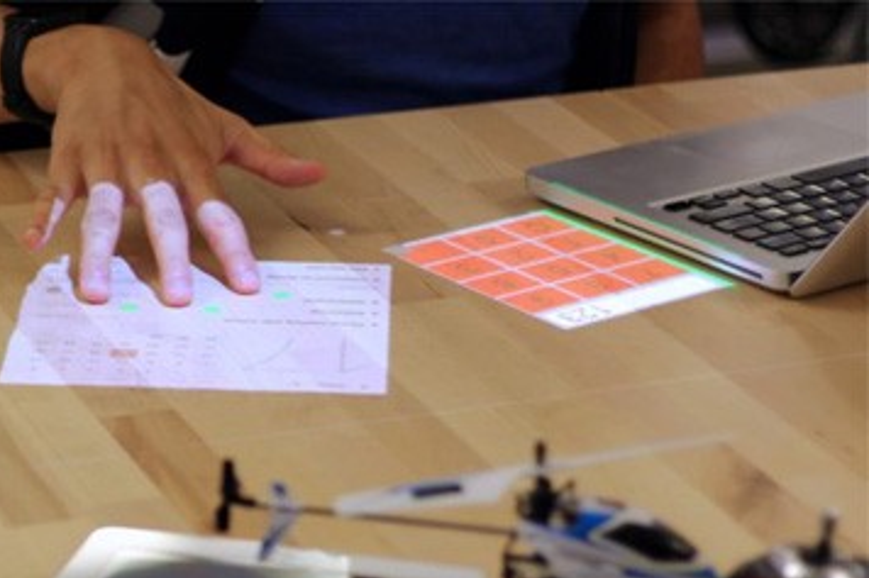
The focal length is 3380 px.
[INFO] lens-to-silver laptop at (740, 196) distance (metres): 2.09
